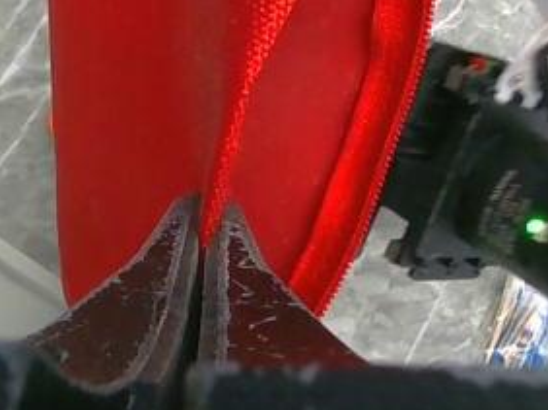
Distance from camera to the surface at x=274, y=255: does it exceed 29 centimeters? (yes/no) -> no
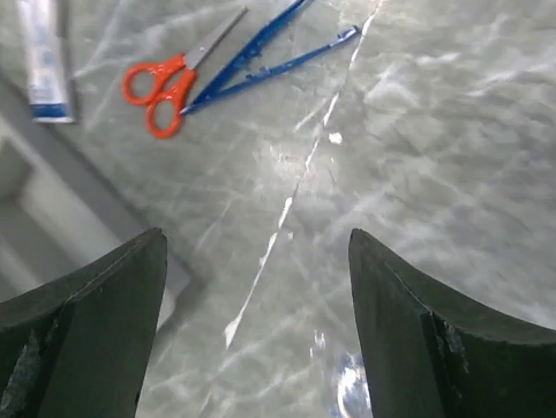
Distance from camera to the surface at x=70, y=314: does it exceed 5 centimeters? (yes/no) -> yes
